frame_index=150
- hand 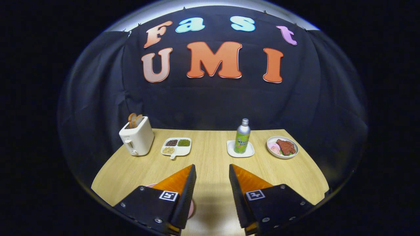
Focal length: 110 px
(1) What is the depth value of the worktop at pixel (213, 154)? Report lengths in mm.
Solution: 524
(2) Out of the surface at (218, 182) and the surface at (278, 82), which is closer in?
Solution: surface at (218, 182)
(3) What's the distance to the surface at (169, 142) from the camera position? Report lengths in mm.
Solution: 581
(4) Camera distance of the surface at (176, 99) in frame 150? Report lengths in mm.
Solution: 758
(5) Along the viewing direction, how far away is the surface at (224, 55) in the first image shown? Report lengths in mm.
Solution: 556
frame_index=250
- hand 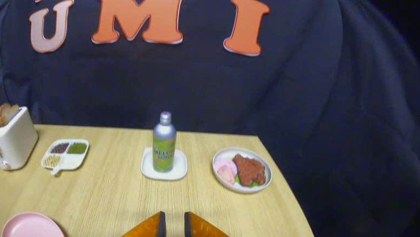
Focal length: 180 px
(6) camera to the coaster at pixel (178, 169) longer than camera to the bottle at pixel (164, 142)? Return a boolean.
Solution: true
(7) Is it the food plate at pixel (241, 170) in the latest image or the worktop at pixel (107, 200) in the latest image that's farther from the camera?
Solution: food plate
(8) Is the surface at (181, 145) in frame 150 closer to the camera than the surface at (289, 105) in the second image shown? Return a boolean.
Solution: true
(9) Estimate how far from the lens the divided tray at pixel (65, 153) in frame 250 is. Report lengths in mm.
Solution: 439
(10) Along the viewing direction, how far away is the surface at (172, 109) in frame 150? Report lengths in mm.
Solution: 806
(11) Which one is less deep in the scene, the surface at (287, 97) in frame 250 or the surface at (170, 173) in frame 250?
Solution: surface at (170, 173) in frame 250
